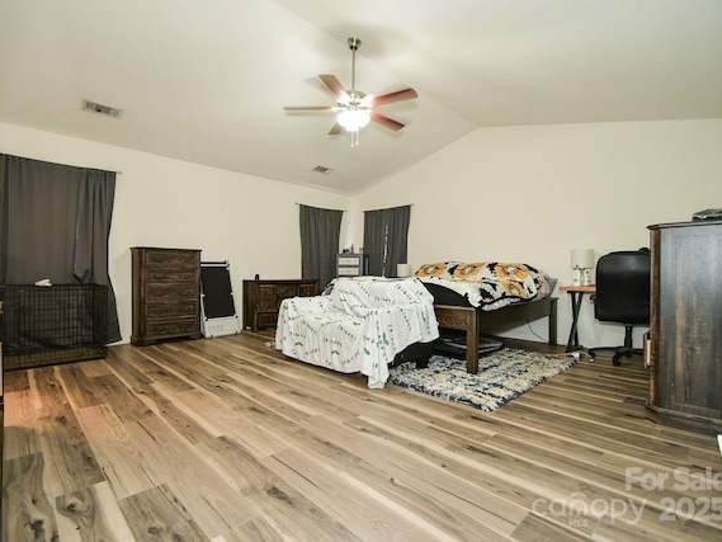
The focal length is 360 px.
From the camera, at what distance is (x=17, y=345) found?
3.49 m

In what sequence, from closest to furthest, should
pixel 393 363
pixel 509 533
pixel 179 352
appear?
pixel 509 533 < pixel 393 363 < pixel 179 352

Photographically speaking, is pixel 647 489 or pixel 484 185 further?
pixel 484 185

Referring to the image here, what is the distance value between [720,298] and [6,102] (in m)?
5.70

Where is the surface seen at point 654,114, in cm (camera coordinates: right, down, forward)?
(309, -165, 391)

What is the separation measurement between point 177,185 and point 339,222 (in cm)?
288

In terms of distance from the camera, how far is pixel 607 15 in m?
2.36

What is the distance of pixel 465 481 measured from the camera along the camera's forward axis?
62.7 inches

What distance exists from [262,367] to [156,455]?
1620 mm

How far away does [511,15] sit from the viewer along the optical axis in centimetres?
251

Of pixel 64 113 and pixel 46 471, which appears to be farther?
pixel 64 113

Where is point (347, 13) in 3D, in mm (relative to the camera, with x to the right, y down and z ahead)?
(-113, -1989, 2783)

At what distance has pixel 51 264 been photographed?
12.5 feet

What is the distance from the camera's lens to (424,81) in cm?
384

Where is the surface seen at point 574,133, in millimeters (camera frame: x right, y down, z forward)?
(2643, -1706, 4574)

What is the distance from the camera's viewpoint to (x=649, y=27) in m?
2.42

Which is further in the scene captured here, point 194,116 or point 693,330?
point 194,116

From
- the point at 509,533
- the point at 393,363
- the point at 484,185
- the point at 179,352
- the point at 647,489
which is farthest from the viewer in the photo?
the point at 484,185

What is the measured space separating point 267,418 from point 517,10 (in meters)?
3.12

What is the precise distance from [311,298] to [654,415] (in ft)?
9.52

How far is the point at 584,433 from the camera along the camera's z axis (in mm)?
2086

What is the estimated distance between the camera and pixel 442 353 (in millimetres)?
3922

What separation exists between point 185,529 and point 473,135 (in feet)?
18.2
